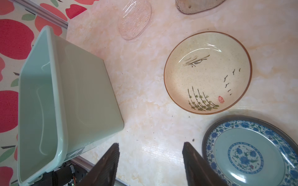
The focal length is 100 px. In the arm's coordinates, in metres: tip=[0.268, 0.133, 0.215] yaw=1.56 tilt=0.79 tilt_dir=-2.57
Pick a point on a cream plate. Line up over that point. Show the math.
Cream plate: pixel (208, 72)
Where the gripper would land: (187, 121)
Offset right in the image: about 0.057 m
Offset up in the image: about 0.114 m
Image right, in the arm's axes = (cos(yaw), sin(yaw)) = (cos(1.56), sin(1.56)) = (0.011, 1.000)
Image up, in the arm's axes = (-sin(yaw), cos(yaw)) = (-1.000, 0.011)
Move = offset right * image right + offset up * image up = 0.057 * (0.011, 1.000) + 0.114 * (-1.000, 0.011) = (-0.113, 0.058) m
New position = tip + move = (0.268, 0.133) + (-0.113, 0.058) = (0.155, 0.191) m
Length of the move = sqrt((-0.113)^2 + 0.058^2) = 0.127 m
Lined up to begin with (within 0.02 m)? 0.127 >= 0.02, so no
